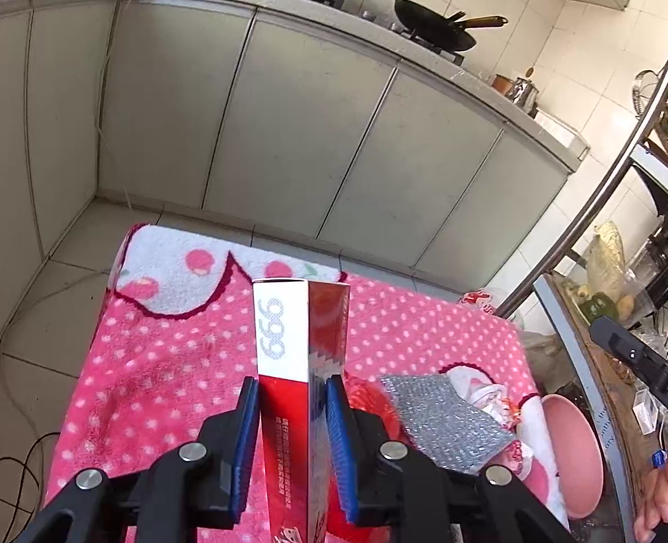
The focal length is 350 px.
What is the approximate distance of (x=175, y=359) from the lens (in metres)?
0.24

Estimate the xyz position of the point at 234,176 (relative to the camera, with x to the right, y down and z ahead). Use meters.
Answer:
(-0.292, -0.291, 0.988)

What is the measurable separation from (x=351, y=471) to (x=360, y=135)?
97.9cm

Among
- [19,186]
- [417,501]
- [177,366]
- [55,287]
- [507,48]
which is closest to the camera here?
[417,501]

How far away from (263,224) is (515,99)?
3.585ft

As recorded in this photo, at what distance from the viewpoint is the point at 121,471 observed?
164mm

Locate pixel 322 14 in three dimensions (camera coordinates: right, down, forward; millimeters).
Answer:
(-6, -639, 690)

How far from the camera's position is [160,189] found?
978 mm

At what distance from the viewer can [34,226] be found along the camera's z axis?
581 mm

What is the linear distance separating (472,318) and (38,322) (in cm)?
91.0

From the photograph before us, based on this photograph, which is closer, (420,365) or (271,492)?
(271,492)

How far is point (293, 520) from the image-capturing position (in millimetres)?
108

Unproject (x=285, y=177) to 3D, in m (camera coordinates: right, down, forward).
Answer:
(-0.140, -0.285, 1.015)

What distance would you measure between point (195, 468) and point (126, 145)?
106.2 cm

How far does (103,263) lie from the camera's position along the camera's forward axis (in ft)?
2.67

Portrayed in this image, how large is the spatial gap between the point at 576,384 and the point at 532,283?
329 mm

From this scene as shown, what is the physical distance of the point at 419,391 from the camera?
319 millimetres

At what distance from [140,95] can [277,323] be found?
0.97 metres

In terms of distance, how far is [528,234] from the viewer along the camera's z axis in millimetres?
1242

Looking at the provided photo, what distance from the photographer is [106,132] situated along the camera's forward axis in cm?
80.7

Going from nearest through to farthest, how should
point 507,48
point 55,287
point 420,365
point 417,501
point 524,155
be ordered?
point 417,501 < point 420,365 < point 55,287 < point 524,155 < point 507,48

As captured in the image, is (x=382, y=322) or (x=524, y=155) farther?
(x=524, y=155)

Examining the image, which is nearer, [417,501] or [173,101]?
[417,501]
